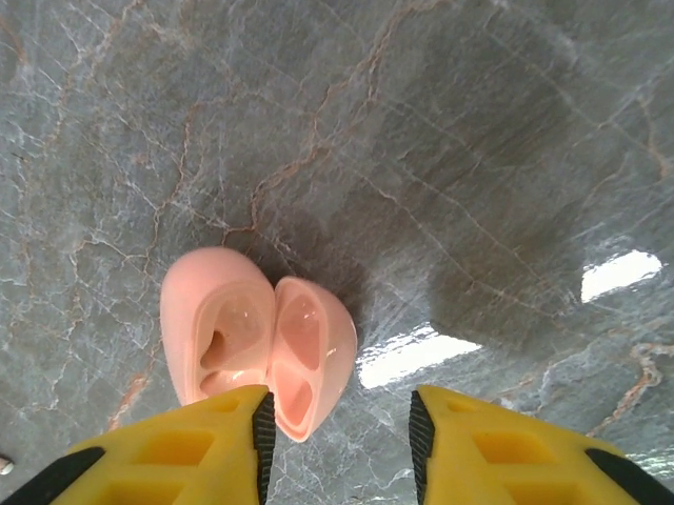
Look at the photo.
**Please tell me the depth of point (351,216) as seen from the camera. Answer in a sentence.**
Relative to the camera, point (351,216) sits at a depth of 10.2 cm.

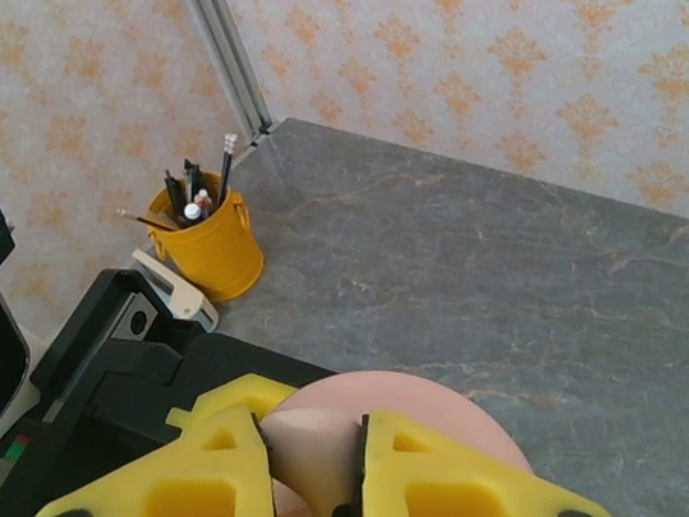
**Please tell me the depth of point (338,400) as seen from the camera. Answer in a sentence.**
Relative to the camera, point (338,400) sits at a depth of 10.0 cm.

